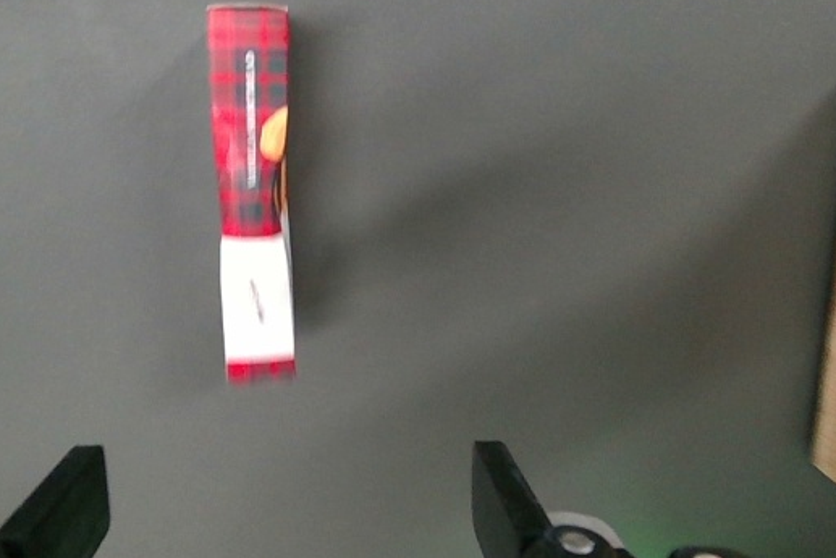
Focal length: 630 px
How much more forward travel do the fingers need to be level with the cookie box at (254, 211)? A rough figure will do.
Approximately 18 cm.
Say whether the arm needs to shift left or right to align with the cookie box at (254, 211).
Left.
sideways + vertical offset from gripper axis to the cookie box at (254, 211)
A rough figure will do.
Left: 3 cm / up: 4 cm.
